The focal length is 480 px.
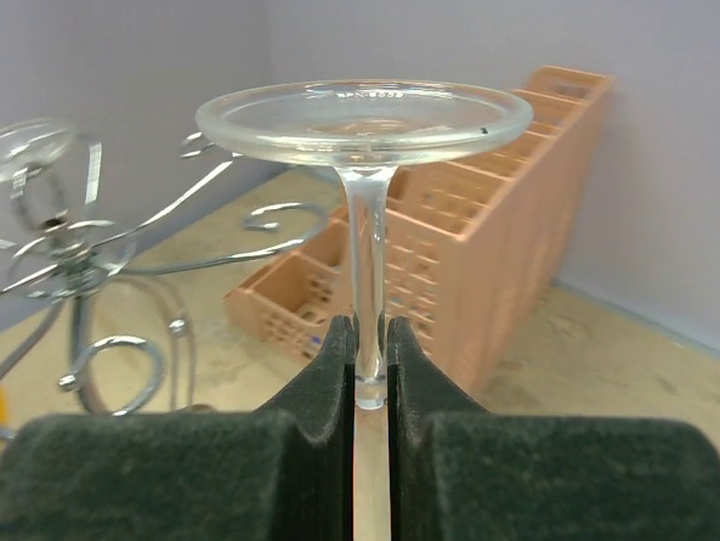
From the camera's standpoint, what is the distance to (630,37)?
18.02 inches

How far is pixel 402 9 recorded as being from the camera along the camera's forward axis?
2.022ft

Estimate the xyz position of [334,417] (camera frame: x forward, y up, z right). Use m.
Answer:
(0.073, -0.022, -0.004)

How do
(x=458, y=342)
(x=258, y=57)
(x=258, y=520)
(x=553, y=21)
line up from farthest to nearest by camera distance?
(x=258, y=57) → (x=553, y=21) → (x=458, y=342) → (x=258, y=520)

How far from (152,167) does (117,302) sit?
8.67 inches

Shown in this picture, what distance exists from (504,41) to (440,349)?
38.3 cm

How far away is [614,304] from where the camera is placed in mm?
613

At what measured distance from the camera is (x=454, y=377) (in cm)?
41.3

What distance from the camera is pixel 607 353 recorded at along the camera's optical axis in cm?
55.5

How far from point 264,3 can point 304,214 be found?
0.348 meters

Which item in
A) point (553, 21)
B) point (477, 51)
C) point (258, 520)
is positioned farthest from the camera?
point (477, 51)

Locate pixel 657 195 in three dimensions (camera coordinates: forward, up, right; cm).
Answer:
(51.6, 8.4, 33.1)

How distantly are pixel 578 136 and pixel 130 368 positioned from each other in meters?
0.566

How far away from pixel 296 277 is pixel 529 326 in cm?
30.0

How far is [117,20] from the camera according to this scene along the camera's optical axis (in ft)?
2.087

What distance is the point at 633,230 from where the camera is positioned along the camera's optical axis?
0.556 m

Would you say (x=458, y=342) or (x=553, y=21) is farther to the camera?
(x=553, y=21)

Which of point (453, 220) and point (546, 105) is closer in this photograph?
point (453, 220)

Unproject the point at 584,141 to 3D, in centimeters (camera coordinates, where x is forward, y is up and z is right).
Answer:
(48.0, 13.2, 23.1)

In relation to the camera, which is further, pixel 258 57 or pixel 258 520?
pixel 258 57

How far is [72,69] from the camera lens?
2.038ft

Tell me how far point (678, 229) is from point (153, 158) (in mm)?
727

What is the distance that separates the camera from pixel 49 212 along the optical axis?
0.664 meters
